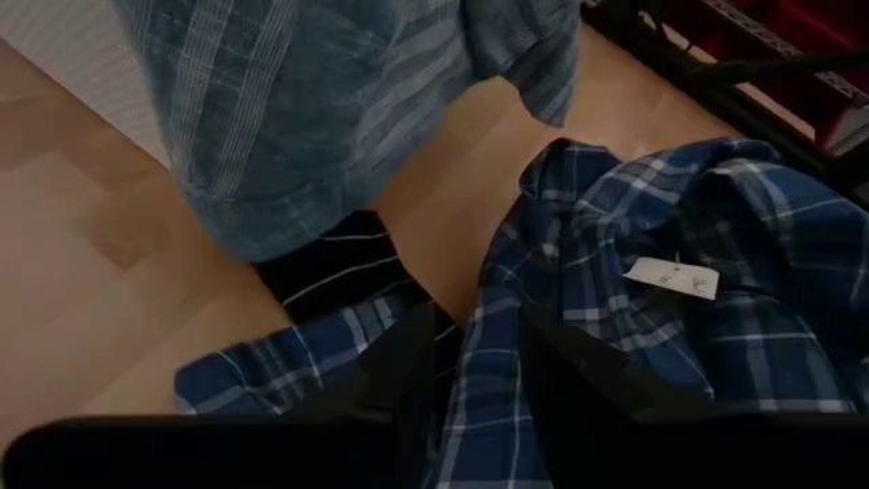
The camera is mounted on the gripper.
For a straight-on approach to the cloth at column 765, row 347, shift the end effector 11.7 centimetres right and 3.8 centimetres down.
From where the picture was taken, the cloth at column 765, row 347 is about 16.9 centimetres away.
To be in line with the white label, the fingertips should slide 10.2 centimetres right.
